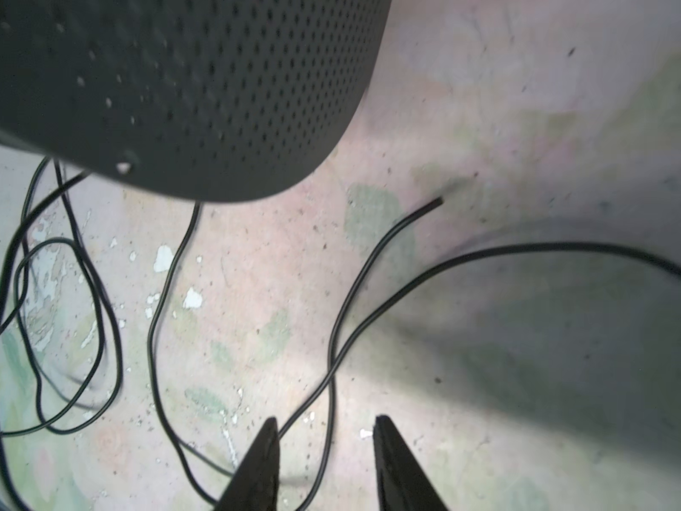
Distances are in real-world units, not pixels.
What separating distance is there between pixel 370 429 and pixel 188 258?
5.72 inches

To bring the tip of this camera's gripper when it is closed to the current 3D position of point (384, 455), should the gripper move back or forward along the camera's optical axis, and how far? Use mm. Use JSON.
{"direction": "back", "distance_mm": 17}

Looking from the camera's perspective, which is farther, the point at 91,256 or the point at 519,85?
the point at 91,256

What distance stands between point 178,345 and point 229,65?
6.88 inches

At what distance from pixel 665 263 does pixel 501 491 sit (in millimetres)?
105

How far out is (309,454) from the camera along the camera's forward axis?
0.499 feet

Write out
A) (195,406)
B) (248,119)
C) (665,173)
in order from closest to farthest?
(248,119)
(665,173)
(195,406)

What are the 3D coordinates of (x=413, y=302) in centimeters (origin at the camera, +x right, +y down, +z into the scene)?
(3.4, 2.1, 13.8)

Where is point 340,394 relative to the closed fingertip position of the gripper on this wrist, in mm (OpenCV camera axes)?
(6, 14, 56)

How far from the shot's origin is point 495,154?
0.129m

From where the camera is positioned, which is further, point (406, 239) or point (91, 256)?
point (91, 256)

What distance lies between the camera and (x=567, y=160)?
0.398ft

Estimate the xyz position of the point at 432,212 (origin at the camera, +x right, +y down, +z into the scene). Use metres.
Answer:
(0.042, -0.018, 0.136)

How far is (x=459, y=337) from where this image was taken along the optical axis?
0.131 metres

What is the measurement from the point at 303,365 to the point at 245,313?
45 millimetres

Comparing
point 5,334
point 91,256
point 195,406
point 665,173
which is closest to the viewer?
point 665,173

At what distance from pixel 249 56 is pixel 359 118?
0.290ft

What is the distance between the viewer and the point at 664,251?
11.1 cm

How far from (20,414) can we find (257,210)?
309 millimetres

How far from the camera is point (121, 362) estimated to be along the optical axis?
201 millimetres

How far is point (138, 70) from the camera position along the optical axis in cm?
4.9

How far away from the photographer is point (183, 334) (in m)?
0.183

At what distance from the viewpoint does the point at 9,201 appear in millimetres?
257

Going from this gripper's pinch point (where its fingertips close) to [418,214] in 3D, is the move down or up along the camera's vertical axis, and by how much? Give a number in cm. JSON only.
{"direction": "up", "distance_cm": 7.1}

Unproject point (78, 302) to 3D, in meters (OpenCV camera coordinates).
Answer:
(-0.212, 0.036, 0.219)

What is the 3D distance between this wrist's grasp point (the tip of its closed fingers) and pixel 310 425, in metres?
0.069

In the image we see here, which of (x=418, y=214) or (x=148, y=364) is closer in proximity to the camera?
(x=418, y=214)
